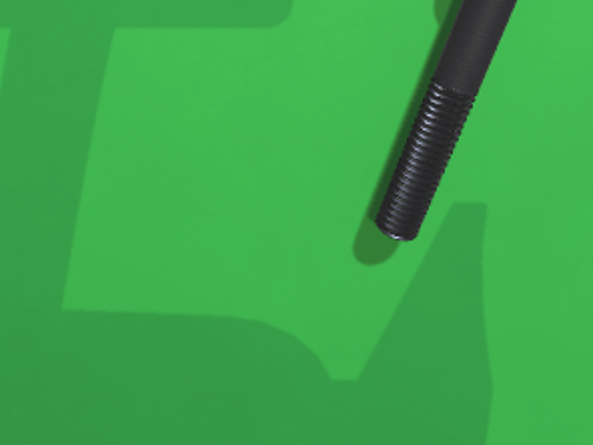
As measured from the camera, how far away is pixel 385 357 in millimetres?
218

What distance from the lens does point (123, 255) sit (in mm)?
209

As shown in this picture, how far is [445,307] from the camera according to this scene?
21.1 centimetres

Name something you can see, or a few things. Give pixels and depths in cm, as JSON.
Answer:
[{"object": "bolt", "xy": [465, 59], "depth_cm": 17.4}]

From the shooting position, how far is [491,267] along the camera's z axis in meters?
0.21

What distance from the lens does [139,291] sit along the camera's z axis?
21.3 cm

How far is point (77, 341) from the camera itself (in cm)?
22.0

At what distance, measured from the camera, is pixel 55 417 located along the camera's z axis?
230 mm

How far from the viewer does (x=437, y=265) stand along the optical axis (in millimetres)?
206
